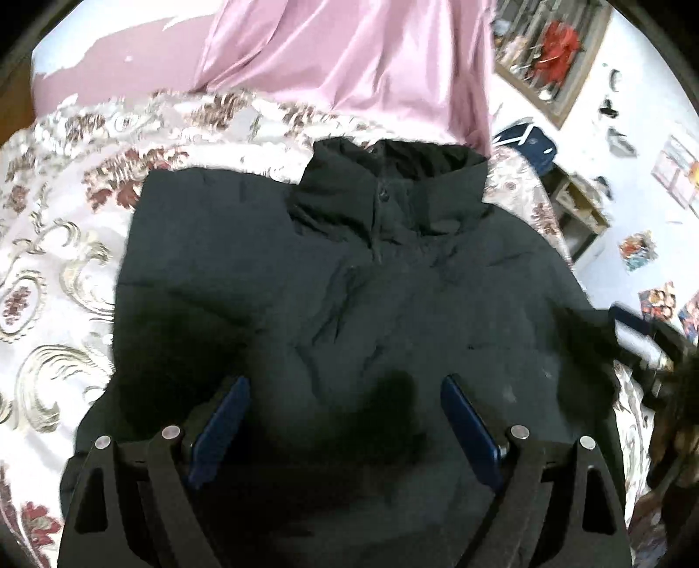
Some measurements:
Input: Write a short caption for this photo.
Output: Black garment spread on a patterned bed
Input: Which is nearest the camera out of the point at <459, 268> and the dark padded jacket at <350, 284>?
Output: the dark padded jacket at <350, 284>
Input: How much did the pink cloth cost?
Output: Can't tell from the photo
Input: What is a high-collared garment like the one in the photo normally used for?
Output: It is worn on the upper body to keep a person warm.
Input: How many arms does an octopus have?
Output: Eight
